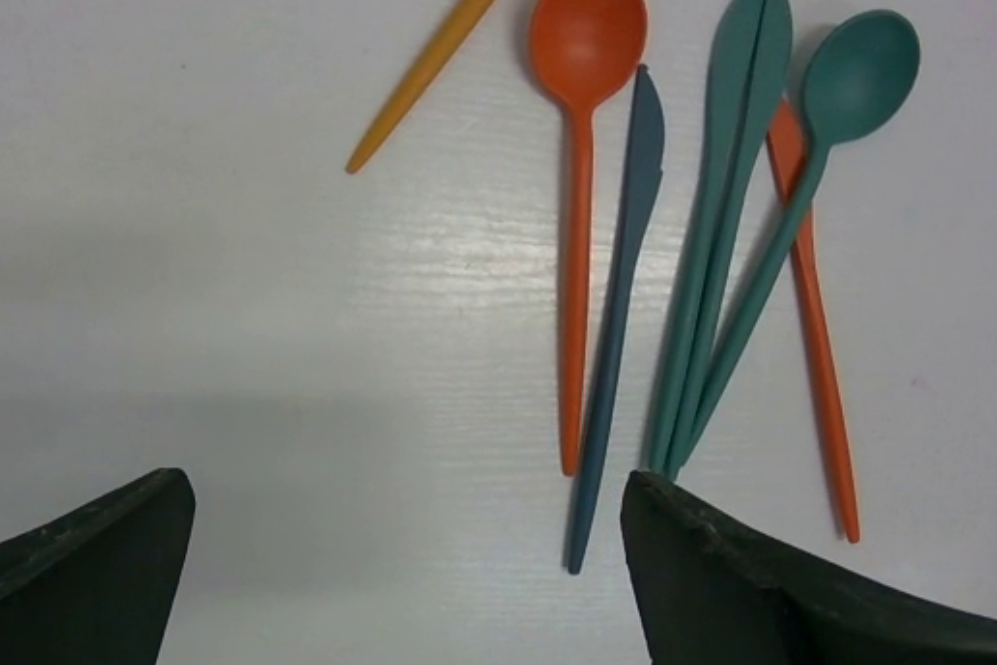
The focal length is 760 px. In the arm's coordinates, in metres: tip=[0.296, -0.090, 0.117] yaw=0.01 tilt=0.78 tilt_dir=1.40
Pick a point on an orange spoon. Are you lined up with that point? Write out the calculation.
Orange spoon: pixel (588, 29)
Spot straight below the gripper: (359, 410)
Gap right in the image ≈ 0.078 m
Gap up in the image ≈ 0.128 m
Image right, in the arm's axes = (cos(yaw), sin(yaw)) = (cos(0.01), sin(0.01)) = (1.000, 0.010)
Image up, in the arm's axes = (-sin(yaw), cos(yaw)) = (-0.010, 1.000)
Move = gap right × image right + gap up × image up = 0.078 × (1.000, 0.010) + 0.128 × (-0.010, 1.000) = (0.077, 0.129) m
New position = tip + move = (0.296, -0.090) + (0.077, 0.129) = (0.373, 0.039) m
Length of the move = √(0.077² + 0.129²) = 0.150 m
Lined up (within 0.02 m)? 0.150 ≥ 0.02, so no
